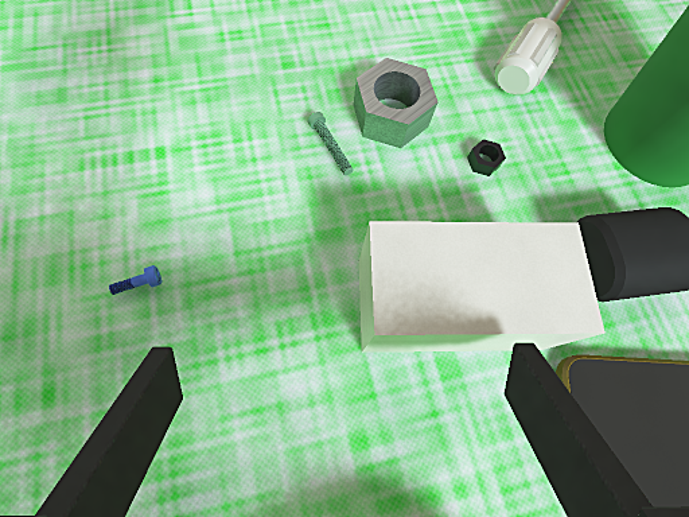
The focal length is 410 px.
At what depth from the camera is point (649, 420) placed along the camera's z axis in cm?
17.2

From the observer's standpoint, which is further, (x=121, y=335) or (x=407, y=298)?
(x=121, y=335)

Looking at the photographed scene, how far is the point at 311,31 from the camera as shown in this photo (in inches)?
9.79

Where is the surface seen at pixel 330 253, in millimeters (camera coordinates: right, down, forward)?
(-7, -2, 199)

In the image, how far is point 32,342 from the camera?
0.578 feet

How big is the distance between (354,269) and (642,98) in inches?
6.54

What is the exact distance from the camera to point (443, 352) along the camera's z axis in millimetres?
185

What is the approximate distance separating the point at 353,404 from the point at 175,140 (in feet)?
0.53

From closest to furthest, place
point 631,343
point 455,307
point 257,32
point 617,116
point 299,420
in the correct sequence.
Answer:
point 455,307 < point 299,420 < point 631,343 < point 617,116 < point 257,32

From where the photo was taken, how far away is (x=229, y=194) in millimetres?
207

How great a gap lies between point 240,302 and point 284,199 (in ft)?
0.19

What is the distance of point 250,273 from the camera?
19.3 cm

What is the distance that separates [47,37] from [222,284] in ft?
0.61

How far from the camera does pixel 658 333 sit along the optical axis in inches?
7.66

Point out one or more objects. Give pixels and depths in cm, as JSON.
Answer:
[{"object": "nut", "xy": [490, 152], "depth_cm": 22.1}, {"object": "plug", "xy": [637, 252], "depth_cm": 17.3}, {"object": "bolt", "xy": [330, 142], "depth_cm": 21.3}, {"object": "screwdriver", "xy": [530, 53], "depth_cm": 21.9}, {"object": "block", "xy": [474, 286], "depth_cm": 14.9}]

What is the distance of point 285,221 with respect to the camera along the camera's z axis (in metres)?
0.20

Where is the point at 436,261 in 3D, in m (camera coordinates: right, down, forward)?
(0.034, 0.001, 0.152)

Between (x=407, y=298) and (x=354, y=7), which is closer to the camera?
(x=407, y=298)
